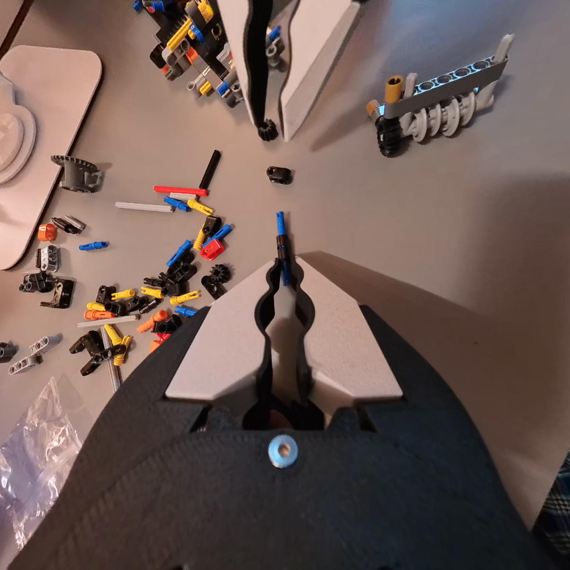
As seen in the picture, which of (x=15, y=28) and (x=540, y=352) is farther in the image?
(x=15, y=28)

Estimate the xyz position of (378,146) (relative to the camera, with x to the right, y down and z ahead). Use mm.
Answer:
(59, -87, 150)

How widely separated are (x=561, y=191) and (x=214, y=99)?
23.1 cm

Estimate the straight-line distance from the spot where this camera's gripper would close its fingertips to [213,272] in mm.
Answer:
49

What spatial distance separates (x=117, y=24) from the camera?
0.233m

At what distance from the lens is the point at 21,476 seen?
0.598ft

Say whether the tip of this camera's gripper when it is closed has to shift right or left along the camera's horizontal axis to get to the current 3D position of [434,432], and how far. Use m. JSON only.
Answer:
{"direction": "right", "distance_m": 0.035}

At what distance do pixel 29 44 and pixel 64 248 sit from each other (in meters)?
0.263

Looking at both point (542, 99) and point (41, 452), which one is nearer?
point (542, 99)

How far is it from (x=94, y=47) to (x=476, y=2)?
32.6 cm

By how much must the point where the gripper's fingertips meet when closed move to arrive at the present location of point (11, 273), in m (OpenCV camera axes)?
(-0.254, 0.005, 0.070)

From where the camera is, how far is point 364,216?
14.7 cm

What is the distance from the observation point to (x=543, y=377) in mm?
114

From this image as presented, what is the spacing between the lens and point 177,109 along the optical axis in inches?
7.79

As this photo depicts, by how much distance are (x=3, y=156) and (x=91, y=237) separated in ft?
0.454

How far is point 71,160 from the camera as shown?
188 millimetres

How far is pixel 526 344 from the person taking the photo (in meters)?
0.117

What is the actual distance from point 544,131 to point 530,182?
29 mm

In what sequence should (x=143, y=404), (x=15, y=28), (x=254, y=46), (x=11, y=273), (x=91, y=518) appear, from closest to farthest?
(x=91, y=518) → (x=143, y=404) → (x=254, y=46) → (x=11, y=273) → (x=15, y=28)

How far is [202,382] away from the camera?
0.066 metres

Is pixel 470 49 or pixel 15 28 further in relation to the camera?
pixel 15 28

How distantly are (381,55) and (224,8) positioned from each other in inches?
4.36

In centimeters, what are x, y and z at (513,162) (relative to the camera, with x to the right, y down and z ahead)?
(12.4, -6.6, 13.0)

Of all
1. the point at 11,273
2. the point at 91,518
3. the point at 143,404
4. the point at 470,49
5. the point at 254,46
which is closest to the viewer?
the point at 91,518

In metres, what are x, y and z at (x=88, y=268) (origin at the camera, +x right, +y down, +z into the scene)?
(-0.163, -0.013, 0.198)

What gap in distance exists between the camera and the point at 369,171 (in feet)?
0.491

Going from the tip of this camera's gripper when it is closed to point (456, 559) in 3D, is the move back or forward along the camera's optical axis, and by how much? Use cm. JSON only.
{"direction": "back", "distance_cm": 11.5}
